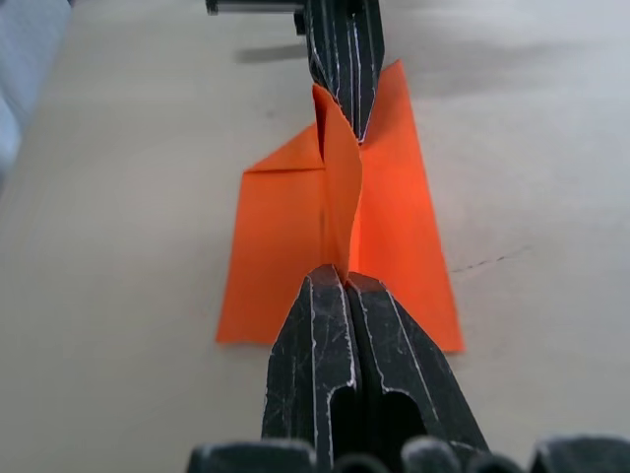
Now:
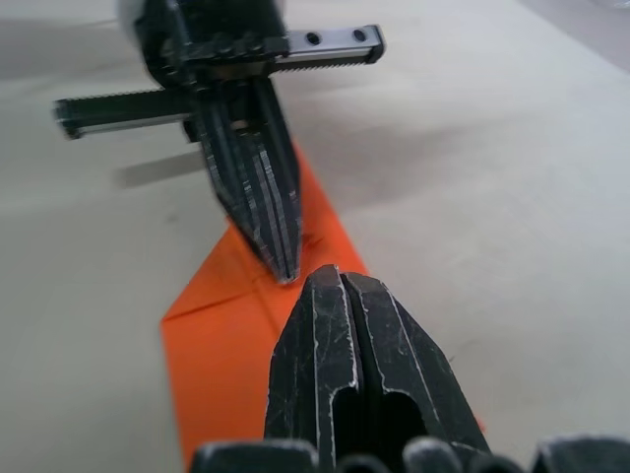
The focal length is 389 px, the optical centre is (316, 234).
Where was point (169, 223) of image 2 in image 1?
[271, 93]
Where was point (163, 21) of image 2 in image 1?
out of view
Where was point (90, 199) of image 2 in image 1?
[212, 68]
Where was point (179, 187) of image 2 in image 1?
[284, 69]
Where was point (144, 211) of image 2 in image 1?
[253, 82]
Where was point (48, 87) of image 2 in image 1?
out of view
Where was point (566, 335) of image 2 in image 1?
out of view
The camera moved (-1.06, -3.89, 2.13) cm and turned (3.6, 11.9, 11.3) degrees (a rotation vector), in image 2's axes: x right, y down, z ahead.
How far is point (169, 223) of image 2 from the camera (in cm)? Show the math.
In image 1: (271, 93)
Lens distortion: small
Corrected for the turn = (271, 93) rotated by (-3.6, -11.9, -11.3) degrees = (162, 133)
Parallax in y = 133 - 223 = -90 px
Pixels from centre = 133 - 234 = -101 px
Depth = (focal length * move down - pixels from centre * move ahead) / parallax = (389 * (-3.89) - (-101) * 2.13) / (-90) = (-1513.21 - (-215.13)) / (-90) = -1298.08 / (-90) = 14.4 cm
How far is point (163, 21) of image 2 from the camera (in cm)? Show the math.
In image 1: out of view, so can't triangulate
Depth ≈ 12.0 cm
